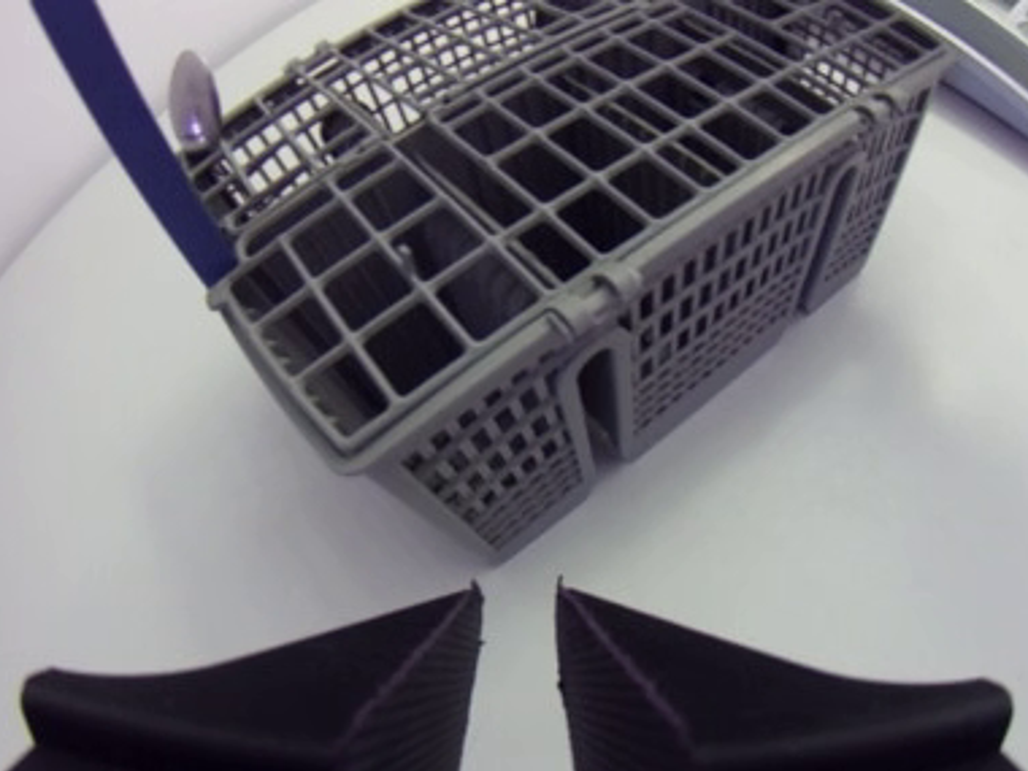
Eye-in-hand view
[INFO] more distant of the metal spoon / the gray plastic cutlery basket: The metal spoon.
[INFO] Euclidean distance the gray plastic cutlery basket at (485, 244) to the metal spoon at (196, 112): 0.117 m.
